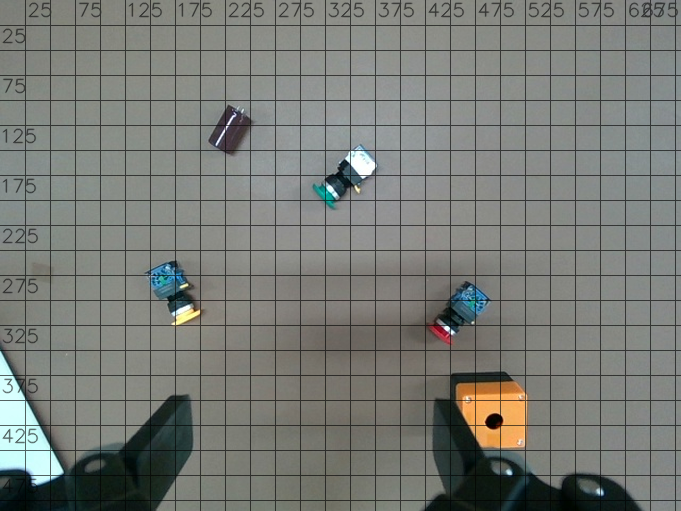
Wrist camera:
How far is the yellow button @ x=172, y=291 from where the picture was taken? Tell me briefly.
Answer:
From where the picture was taken, the yellow button @ x=172, y=291 is about 51.4 cm away.
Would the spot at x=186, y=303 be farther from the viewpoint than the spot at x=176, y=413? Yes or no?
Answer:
yes
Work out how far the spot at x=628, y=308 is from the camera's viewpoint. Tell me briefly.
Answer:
The distance between the lens and the spot at x=628, y=308 is 53.3 cm.
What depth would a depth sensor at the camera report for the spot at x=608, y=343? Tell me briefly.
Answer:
The distance from the camera to the spot at x=608, y=343 is 54.0 cm.
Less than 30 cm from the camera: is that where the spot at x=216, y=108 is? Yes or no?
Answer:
no
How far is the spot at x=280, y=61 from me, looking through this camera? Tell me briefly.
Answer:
The camera is separated from the spot at x=280, y=61 by 50.0 cm.
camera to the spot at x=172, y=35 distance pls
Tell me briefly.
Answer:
The estimated depth of the spot at x=172, y=35 from the camera is 49.9 cm.
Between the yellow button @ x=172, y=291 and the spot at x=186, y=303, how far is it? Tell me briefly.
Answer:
The 3D distance between the spot at x=186, y=303 and the yellow button @ x=172, y=291 comes to 2.3 cm.
